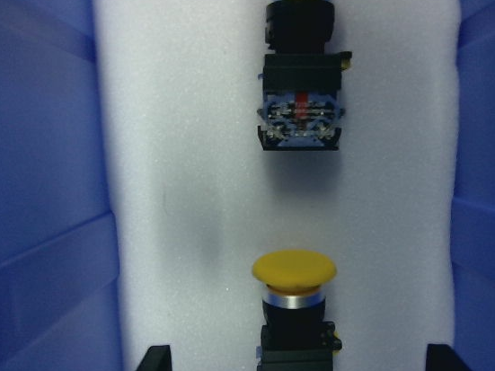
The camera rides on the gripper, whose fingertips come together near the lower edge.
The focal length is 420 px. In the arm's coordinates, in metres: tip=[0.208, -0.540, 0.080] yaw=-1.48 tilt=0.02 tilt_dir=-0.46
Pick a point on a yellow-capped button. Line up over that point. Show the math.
Yellow-capped button: at (295, 271)
Spot straight below the gripper: (297, 326)
Offset right in the picture ≈ -0.001 m
Offset up in the picture ≈ 0.023 m
Picture right, in the arm's axes = (cos(yaw), sin(yaw)) = (cos(-1.48), sin(-1.48)) = (0.091, -0.996)
Picture up, in the arm's axes = (-sin(yaw), cos(yaw)) = (0.996, 0.091)
Move = offset right × picture right + offset up × picture up = -0.001 × (0.091, -0.996) + 0.023 × (0.996, 0.091) = (0.023, 0.003) m
Goal = tip + move = (0.208, -0.540) + (0.023, 0.003) = (0.231, -0.537) m
Length of the move = √(0.023² + 0.003²) = 0.023 m
Lined up before the move (within 0.02 m)? 0.023 ≥ 0.02, so no
